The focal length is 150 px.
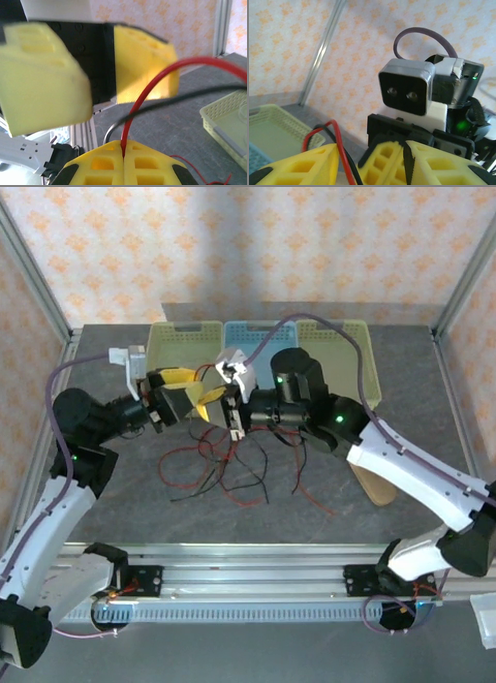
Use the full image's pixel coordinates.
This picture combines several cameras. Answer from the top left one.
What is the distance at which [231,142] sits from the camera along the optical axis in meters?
0.334

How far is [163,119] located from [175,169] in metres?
0.492

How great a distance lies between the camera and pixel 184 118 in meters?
0.510

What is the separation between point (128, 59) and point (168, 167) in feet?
0.218

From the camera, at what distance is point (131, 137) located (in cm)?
52.1

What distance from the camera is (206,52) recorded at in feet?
2.430

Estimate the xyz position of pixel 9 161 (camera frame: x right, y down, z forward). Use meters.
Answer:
(-0.256, 0.155, 0.331)

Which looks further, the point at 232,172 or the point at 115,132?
the point at 115,132

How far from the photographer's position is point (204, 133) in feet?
1.478

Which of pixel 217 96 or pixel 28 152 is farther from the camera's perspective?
pixel 217 96

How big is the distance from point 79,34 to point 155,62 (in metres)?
0.067

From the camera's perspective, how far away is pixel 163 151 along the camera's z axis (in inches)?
17.73

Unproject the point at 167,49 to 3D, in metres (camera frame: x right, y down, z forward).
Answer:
(0.025, -0.024, 0.088)

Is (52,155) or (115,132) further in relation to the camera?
(115,132)

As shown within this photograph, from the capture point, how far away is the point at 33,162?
0.346 m

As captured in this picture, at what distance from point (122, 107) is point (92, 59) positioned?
0.529 m

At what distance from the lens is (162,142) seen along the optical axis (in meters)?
0.473
